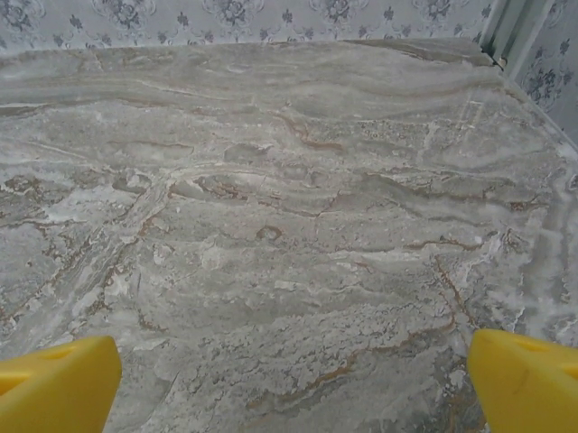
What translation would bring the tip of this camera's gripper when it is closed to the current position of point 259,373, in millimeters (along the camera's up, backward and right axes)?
(-36, -66, -15)

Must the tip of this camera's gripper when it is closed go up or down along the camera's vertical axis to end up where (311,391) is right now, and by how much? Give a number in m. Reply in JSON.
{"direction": "down", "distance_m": 0.041}

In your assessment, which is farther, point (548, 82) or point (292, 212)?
point (548, 82)

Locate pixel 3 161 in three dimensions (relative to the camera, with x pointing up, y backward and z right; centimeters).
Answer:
(4.0, -25.4, -20.9)

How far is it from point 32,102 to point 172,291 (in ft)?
0.81

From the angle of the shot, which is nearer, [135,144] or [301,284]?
[301,284]

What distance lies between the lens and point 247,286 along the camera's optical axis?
18.8 centimetres

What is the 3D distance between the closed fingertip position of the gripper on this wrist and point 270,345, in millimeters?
80

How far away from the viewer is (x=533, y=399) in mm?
71

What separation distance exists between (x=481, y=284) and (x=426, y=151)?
11.4 centimetres

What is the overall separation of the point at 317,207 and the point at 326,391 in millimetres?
109

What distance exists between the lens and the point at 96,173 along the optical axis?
0.807ft

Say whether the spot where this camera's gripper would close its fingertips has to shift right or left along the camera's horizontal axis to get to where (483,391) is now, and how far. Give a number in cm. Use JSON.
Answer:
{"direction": "right", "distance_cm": 4.8}

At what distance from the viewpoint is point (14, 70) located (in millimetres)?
342

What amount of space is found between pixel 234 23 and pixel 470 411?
41.4 centimetres

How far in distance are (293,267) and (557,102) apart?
1.175 feet

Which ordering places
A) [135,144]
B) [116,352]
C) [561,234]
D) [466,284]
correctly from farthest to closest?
[135,144]
[561,234]
[466,284]
[116,352]

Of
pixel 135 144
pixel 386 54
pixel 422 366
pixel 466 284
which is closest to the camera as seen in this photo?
pixel 422 366

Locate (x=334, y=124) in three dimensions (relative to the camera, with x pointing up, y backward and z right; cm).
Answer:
(7.5, -28.5, 3.6)

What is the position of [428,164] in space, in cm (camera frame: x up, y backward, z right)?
(3.8, -25.3, 10.0)

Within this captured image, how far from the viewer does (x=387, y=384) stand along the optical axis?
0.513 feet

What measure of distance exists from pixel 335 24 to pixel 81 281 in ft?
1.23

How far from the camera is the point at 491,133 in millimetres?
278

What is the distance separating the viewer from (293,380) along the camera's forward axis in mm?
158

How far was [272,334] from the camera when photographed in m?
0.17

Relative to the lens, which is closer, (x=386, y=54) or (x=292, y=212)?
(x=292, y=212)

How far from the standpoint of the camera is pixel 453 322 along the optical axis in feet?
0.57
